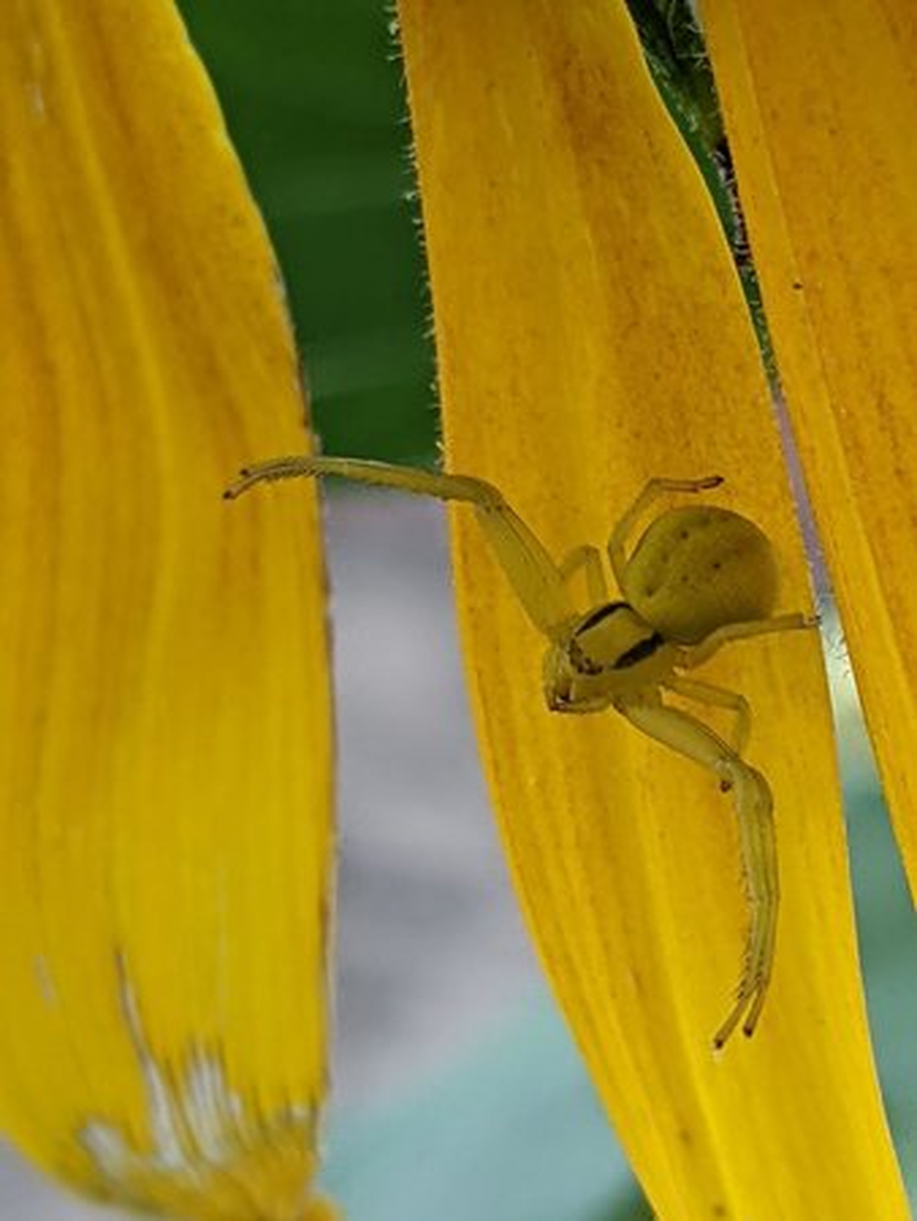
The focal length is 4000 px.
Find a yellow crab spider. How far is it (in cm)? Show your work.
Position in the image: (638, 644)
Endpoints: (356, 459), (774, 942)
Span in the image = sqrt((774 - 356)^2 + (942 - 459)^2) = 639 px
Real span: about 1.9 cm
Depth = focal length * real span / span in the image = 4000 * 1.9 / 639 = 11.9 cm
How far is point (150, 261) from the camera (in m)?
0.119
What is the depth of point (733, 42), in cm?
11.3
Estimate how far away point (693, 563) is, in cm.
11.7
